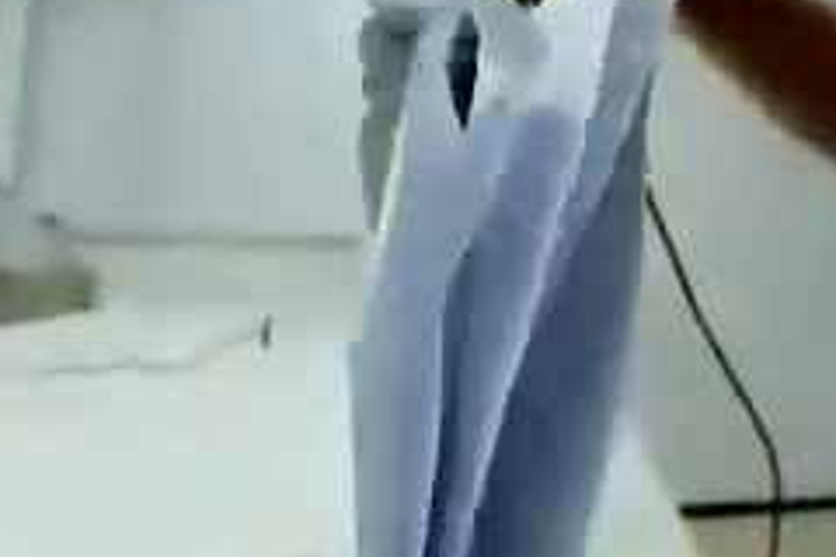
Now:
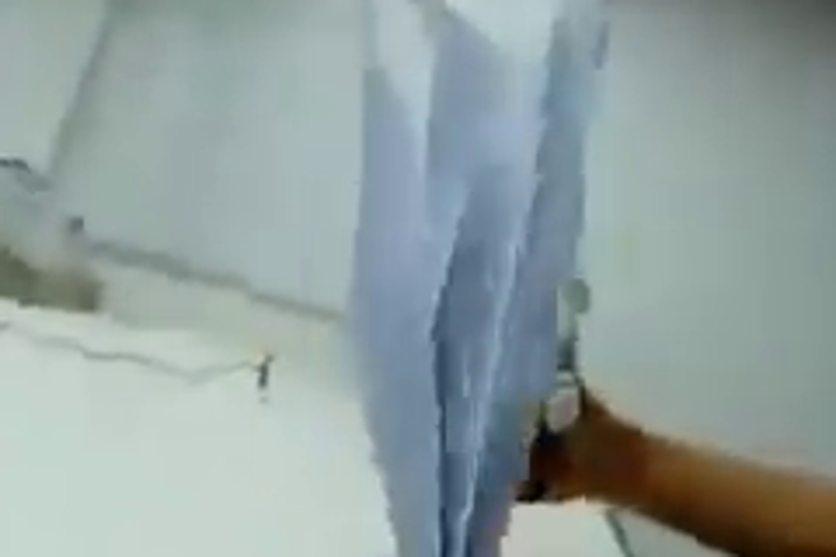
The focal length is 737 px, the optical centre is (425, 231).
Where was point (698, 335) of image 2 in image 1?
[692, 181]
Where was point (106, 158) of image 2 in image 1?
[65, 143]
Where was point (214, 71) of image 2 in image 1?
[149, 28]
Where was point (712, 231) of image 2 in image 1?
[684, 74]
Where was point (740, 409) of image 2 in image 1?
[749, 246]
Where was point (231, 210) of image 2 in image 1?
[200, 161]
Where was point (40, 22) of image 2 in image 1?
out of view
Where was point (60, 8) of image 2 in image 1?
out of view
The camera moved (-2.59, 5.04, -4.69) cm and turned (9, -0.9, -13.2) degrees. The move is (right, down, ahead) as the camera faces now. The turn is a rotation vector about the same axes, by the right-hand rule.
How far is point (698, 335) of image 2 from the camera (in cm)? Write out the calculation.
Match in image 1: (692, 181)
Lens distortion: too large to triangulate
Depth by eye ≈ 219.6 cm
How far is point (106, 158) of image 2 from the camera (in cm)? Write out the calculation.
Match in image 1: (65, 143)
Lens distortion: too large to triangulate
Depth by eye ≈ 266.5 cm
